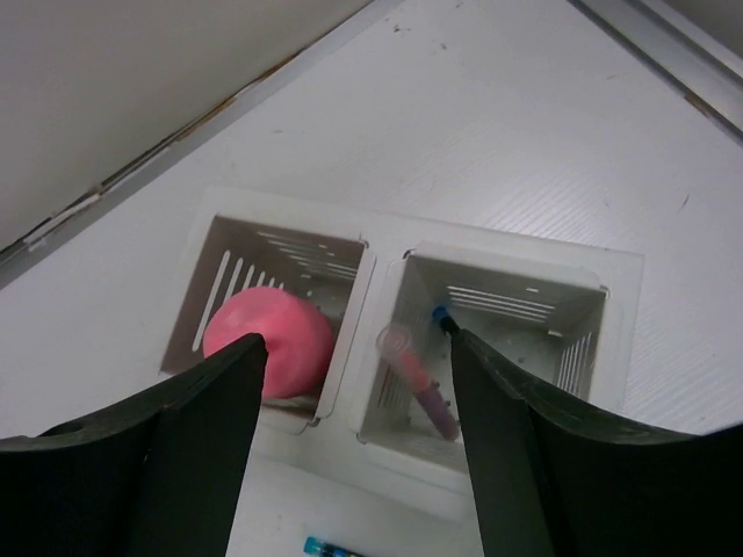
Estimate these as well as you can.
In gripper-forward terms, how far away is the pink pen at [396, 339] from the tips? 1.4 centimetres
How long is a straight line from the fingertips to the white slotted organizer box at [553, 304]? 9.1 centimetres
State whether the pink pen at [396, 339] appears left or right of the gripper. right
